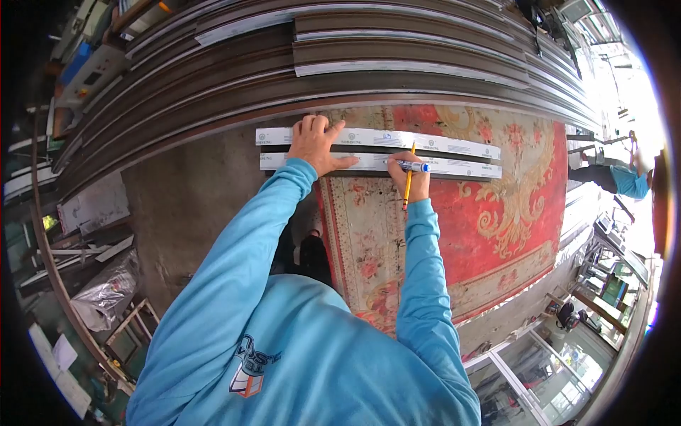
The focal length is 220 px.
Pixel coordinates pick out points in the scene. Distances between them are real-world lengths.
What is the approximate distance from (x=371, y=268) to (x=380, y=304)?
139 mm

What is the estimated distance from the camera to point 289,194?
38.1cm

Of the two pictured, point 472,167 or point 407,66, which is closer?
point 407,66

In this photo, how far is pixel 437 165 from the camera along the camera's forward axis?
1.637 feet

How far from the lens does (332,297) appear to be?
1.655 ft

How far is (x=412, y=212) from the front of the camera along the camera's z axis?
0.429 m

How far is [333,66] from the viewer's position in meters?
0.369

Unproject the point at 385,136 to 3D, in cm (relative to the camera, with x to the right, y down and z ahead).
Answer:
(11.3, -15.7, 47.7)

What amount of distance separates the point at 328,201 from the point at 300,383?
16.83 inches

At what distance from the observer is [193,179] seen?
1.161 m

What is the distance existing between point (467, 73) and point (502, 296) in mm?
880

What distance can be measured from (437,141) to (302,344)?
0.520 meters

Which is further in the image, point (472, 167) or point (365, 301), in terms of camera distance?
point (365, 301)

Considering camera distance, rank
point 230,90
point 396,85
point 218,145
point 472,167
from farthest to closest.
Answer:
1. point 218,145
2. point 472,167
3. point 396,85
4. point 230,90

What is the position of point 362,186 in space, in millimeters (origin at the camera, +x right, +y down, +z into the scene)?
(66, -46, 552)

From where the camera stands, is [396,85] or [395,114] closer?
[396,85]

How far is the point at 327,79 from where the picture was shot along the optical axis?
428 mm

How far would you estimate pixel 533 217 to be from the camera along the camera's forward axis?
25.07 inches

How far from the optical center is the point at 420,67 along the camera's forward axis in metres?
0.390

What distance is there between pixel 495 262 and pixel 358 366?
704 millimetres

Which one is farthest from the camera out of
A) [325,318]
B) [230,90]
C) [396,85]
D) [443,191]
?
[443,191]

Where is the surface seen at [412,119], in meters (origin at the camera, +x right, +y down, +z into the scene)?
(0.206, -0.231, 0.534)

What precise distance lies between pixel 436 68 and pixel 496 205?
502 mm
